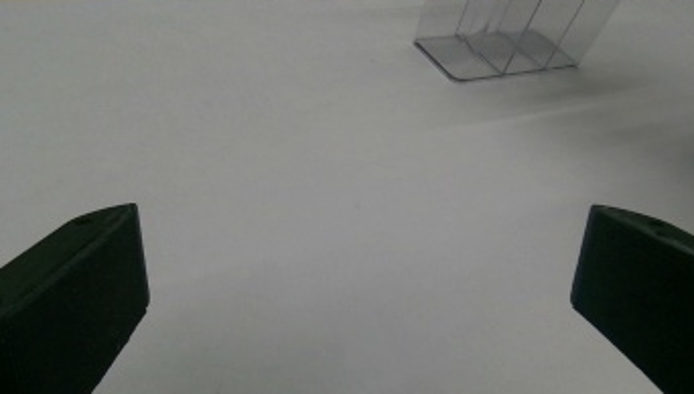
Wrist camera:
When the surface at 660,19 and the surface at 256,354 are compared by camera distance, the farther is the surface at 660,19.
The nearer to the camera, of the surface at 307,246 and the surface at 573,234, is the surface at 307,246.
By my estimate, the surface at 345,9 is 36 cm from the camera.
